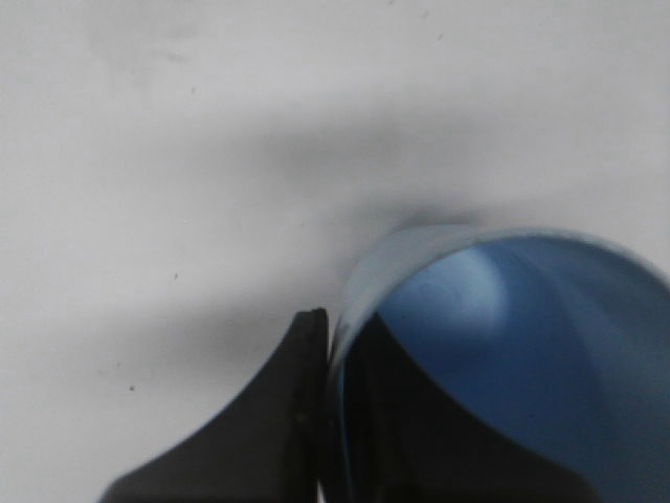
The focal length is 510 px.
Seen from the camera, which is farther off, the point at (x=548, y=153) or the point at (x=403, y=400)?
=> The point at (x=548, y=153).
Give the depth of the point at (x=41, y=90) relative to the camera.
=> About 16.1 cm.
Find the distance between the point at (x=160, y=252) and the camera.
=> About 16.9 cm.
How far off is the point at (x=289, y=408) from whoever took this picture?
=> About 7.5 cm.
